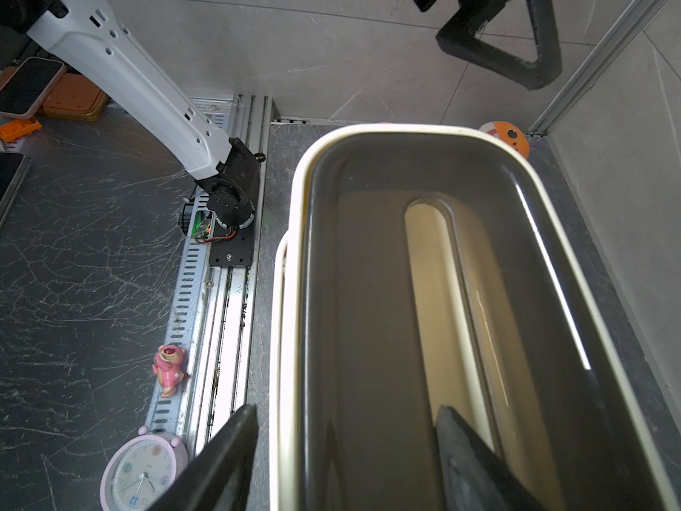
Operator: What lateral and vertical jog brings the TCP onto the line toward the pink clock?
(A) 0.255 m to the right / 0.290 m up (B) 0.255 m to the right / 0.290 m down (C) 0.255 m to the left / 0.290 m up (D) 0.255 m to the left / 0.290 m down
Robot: (D)
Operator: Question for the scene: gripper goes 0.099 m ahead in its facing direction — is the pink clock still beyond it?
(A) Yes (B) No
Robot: (A)
